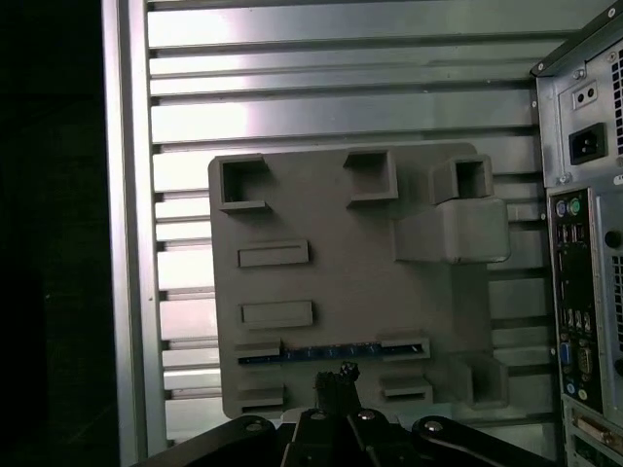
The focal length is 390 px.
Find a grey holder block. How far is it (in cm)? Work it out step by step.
Pixel: (463, 177)
Endpoints: (430, 182), (491, 173)
Apparent size = sqrt((491 - 430)^2 + (182 - 173)^2) = 62 px
Real size ≈ 4.6 cm
Depth = focal length * real size / apparent size = 390 * 4.6 / 62 = 28.9 cm
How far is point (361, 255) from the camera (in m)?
0.305
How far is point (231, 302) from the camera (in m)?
0.301
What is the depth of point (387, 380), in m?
0.297
